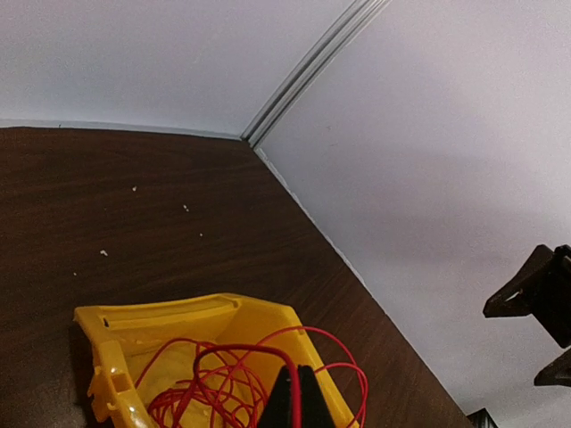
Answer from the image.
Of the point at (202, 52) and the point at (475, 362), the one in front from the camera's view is the point at (202, 52).
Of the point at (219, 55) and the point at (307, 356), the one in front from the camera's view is the point at (307, 356).
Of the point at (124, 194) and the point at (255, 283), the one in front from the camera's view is the point at (124, 194).
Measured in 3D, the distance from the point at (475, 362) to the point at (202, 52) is 654 mm.
